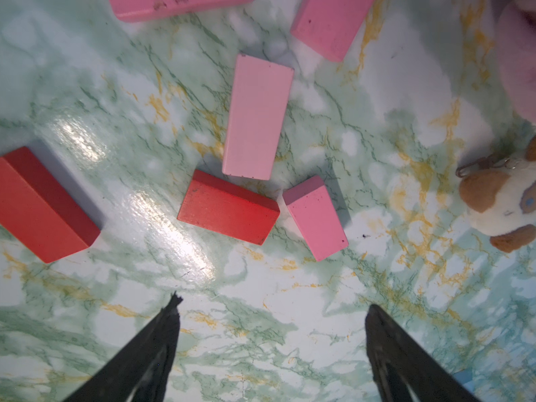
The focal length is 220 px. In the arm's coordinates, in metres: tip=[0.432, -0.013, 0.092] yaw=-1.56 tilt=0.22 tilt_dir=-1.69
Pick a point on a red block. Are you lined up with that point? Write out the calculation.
Red block: pixel (221, 207)
Going straight down, the gripper lands at: (247, 223)
Error right in the image ~ -0.016 m
Error up in the image ~ 0.014 m
Image right, in the arm's axes = (cos(yaw), sin(yaw)) = (cos(-1.56), sin(-1.56)) = (0.011, -1.000)
Image up, in the arm's axes = (-sin(yaw), cos(yaw)) = (1.000, 0.011)
Move = error right * image right + error up * image up = -0.016 * (0.011, -1.000) + 0.014 * (1.000, 0.011) = (0.014, 0.016) m
Target = tip + move = (0.432, -0.013) + (0.014, 0.016) = (0.446, 0.003) m
Length of the move = sqrt(0.014**2 + 0.016**2) = 0.021 m
Lined up (within 0.02 m)? 0.021 >= 0.02, so no
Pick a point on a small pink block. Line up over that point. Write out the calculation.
Small pink block: pixel (308, 201)
Going straight down, the gripper lands at: (247, 223)
Error right in the image ~ 0.041 m
Error up in the image ~ 0.012 m
Image right, in the arm's axes = (cos(yaw), sin(yaw)) = (cos(-1.56), sin(-1.56)) = (0.011, -1.000)
Image up, in the arm's axes = (-sin(yaw), cos(yaw)) = (1.000, 0.011)
Move = error right * image right + error up * image up = 0.041 * (0.011, -1.000) + 0.012 * (1.000, 0.011) = (0.012, -0.041) m
Target = tip + move = (0.432, -0.013) + (0.012, -0.041) = (0.444, -0.054) m
Length of the move = sqrt(0.012**2 + (-0.041)**2) = 0.043 m
Lined up before the move (within 0.02 m)? 0.043 >= 0.02, so no
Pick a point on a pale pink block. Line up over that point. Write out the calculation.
Pale pink block: pixel (263, 78)
Going straight down, the gripper lands at: (247, 223)
Error right in the image ~ 0.012 m
Error up in the image ~ 0.082 m
Image right, in the arm's axes = (cos(yaw), sin(yaw)) = (cos(-1.56), sin(-1.56)) = (0.011, -1.000)
Image up, in the arm's axes = (-sin(yaw), cos(yaw)) = (1.000, 0.011)
Move = error right * image right + error up * image up = 0.012 * (0.011, -1.000) + 0.082 * (1.000, 0.011) = (0.082, -0.011) m
Target = tip + move = (0.432, -0.013) + (0.082, -0.011) = (0.514, -0.024) m
Length of the move = sqrt(0.082**2 + (-0.011)**2) = 0.083 m
Lined up before the move (within 0.02 m)? 0.083 >= 0.02, so no
